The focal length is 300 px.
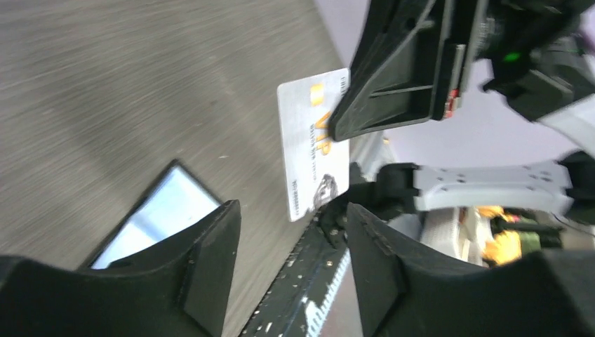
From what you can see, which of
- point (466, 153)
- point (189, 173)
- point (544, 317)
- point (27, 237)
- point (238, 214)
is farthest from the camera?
point (466, 153)

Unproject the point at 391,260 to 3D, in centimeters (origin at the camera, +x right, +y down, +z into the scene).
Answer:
(2.4, 2.4, 7.9)

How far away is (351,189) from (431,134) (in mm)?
331

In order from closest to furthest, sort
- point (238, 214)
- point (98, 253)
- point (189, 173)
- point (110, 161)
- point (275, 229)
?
point (238, 214) < point (98, 253) < point (110, 161) < point (189, 173) < point (275, 229)

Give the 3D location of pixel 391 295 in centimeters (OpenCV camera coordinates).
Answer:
(2.4, 3.3, 7.9)

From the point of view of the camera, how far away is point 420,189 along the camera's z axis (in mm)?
477

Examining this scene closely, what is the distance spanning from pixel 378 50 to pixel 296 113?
7.1cm

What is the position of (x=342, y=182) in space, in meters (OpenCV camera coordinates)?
(0.031, 0.010, 0.212)

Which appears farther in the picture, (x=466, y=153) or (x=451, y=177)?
(x=466, y=153)

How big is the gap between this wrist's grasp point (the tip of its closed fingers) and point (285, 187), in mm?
329

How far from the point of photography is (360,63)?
19.2 cm

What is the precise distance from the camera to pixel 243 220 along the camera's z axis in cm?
40.1

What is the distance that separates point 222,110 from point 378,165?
0.474m

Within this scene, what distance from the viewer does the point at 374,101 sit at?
19.4cm

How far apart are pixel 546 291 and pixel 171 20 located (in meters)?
0.431

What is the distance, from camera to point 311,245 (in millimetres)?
501

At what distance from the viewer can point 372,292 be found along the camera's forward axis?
99 mm

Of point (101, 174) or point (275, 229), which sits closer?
point (101, 174)

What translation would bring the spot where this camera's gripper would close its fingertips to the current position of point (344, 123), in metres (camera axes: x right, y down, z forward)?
(0.032, -0.046, 0.034)

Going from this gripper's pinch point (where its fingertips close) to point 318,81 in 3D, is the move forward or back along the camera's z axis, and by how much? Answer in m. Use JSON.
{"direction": "forward", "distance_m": 0.019}

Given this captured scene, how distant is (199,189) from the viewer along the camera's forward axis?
34.6cm

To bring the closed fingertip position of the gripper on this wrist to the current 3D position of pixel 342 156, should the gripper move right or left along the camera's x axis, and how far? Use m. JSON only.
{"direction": "right", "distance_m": 0.033}

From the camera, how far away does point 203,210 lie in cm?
34.5

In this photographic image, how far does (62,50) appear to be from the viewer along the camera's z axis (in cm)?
27.3

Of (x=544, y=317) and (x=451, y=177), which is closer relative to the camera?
(x=544, y=317)

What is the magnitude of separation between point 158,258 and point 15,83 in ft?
0.892

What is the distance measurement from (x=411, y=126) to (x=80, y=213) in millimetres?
728
